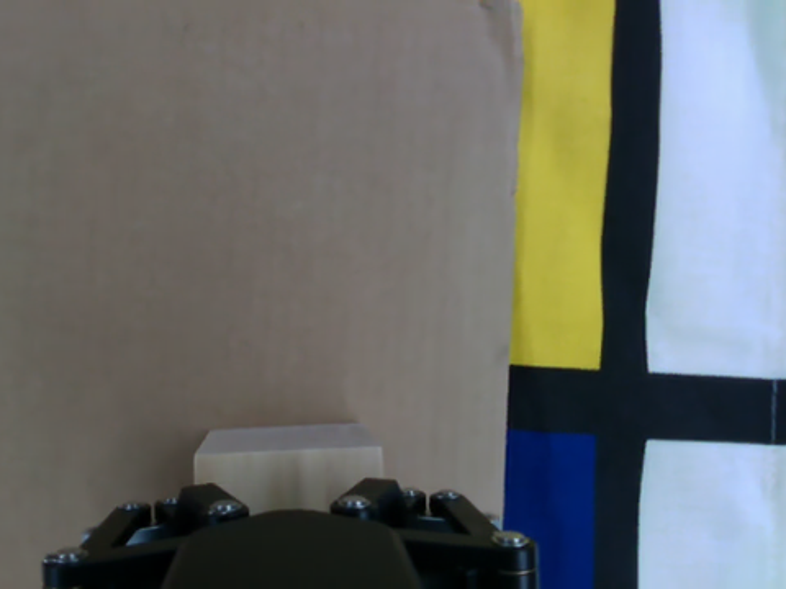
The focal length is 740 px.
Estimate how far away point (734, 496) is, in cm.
30.9
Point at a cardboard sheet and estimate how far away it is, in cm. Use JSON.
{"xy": [195, 179], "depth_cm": 29.5}
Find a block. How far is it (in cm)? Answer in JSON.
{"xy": [300, 475], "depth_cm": 22.0}
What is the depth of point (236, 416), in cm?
29.3
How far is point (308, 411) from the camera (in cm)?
29.5
